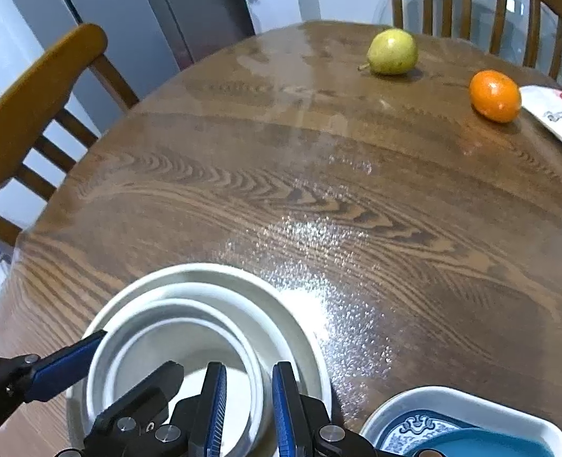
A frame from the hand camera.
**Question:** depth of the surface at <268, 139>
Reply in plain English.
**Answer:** The camera is 31.0 centimeters from the surface at <268, 139>.

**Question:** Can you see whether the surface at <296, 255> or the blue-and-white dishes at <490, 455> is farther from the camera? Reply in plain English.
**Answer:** The surface at <296, 255> is farther.

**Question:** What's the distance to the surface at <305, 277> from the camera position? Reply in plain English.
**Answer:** Roughly 21.9 centimeters from the viewpoint.

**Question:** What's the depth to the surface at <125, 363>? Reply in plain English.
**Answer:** Roughly 12.8 centimeters.

